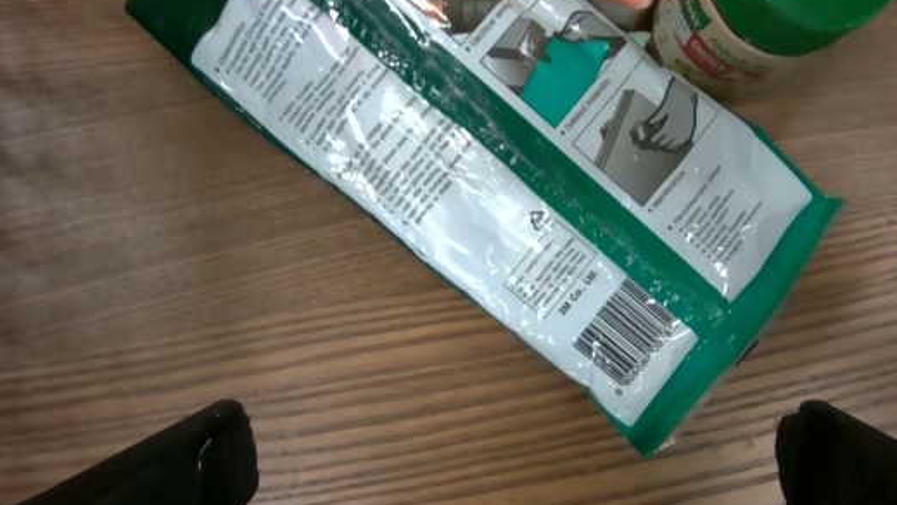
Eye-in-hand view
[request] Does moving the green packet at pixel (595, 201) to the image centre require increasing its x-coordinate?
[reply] No
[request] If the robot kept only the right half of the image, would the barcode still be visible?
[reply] Yes
